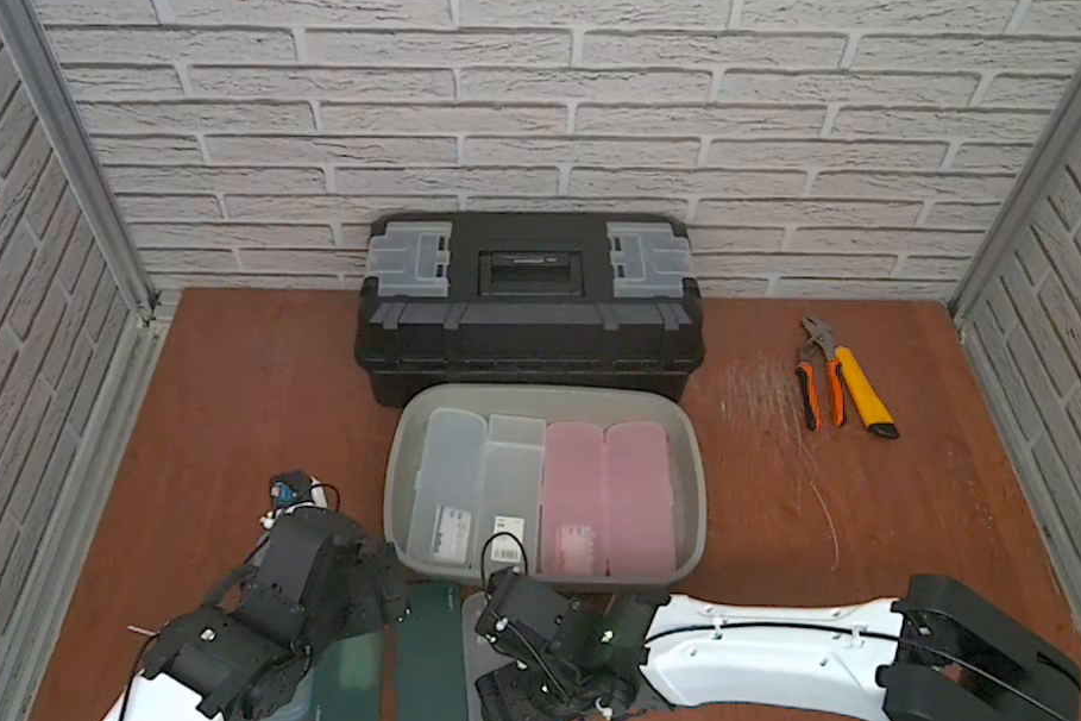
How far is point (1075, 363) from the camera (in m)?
1.031
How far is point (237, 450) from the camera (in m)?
1.075
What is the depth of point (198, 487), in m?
1.048
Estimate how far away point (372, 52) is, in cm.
98.2
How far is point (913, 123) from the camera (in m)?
1.050
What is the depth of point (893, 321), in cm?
122.4
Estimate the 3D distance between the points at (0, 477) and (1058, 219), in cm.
128.1
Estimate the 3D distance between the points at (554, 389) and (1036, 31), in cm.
66.8
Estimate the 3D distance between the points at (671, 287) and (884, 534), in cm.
38.1
